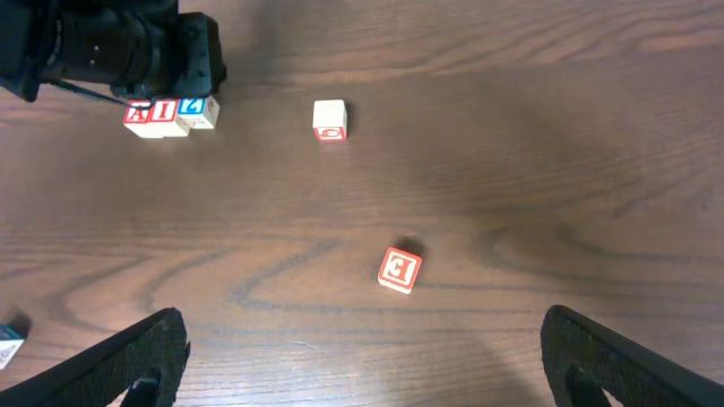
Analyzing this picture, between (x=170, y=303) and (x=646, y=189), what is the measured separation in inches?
18.37

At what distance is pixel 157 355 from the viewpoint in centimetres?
8.5

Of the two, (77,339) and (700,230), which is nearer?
(700,230)

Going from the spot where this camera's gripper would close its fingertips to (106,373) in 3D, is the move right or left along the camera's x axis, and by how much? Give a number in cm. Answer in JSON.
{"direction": "left", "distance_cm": 4.8}

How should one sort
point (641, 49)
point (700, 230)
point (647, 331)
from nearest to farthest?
1. point (647, 331)
2. point (700, 230)
3. point (641, 49)

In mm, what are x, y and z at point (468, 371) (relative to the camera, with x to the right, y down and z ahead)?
(93, 143, 308)

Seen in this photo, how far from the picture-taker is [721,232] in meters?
0.324

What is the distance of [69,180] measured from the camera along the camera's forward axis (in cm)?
40.8

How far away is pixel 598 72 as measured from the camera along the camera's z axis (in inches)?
15.31

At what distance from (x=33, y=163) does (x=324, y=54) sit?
1.179ft

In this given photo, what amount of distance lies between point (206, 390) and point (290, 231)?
0.160 meters

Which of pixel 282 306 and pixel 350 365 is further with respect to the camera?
pixel 282 306

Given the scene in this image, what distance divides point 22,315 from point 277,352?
0.266 metres

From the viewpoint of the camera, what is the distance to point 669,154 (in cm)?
35.2

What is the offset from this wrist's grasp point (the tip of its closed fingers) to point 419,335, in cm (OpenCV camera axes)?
(5.3, 8.2, 22.7)

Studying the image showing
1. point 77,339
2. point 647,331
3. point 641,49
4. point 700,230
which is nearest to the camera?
point 647,331

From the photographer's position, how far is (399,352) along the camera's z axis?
31.9 cm

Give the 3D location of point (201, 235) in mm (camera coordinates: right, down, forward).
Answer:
(-159, 34, 372)

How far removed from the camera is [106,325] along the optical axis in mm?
351

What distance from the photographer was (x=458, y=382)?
30.6cm

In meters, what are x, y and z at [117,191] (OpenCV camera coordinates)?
(-0.264, -0.011, 0.398)

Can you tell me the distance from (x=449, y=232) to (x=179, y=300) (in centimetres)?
26.7

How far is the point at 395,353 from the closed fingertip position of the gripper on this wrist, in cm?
24.6

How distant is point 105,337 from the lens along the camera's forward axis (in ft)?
1.140

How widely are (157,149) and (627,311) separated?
0.490m

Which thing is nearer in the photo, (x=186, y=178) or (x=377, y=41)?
(x=186, y=178)

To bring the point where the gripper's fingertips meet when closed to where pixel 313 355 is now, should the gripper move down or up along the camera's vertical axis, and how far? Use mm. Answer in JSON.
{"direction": "down", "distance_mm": 101}
